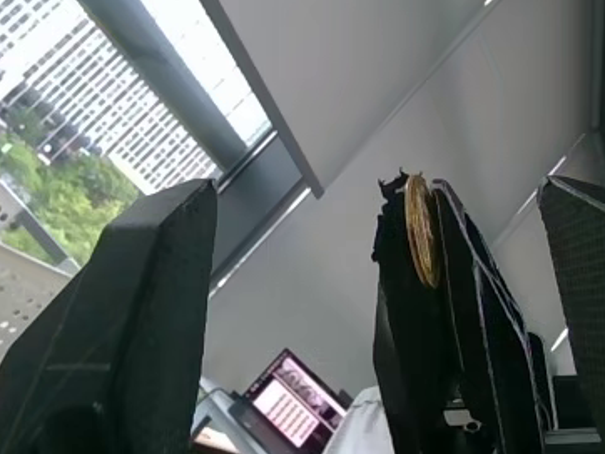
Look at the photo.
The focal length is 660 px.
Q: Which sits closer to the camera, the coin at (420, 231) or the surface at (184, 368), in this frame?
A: the surface at (184, 368)
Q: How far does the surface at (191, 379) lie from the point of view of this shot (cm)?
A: approximately 9 cm
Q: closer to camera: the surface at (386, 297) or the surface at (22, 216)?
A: the surface at (386, 297)
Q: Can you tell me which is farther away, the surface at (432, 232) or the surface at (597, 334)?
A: the surface at (432, 232)
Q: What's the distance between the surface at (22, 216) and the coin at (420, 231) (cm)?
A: approximately 59 cm
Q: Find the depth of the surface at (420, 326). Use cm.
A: approximately 14 cm
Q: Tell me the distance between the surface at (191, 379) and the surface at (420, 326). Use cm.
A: approximately 6 cm
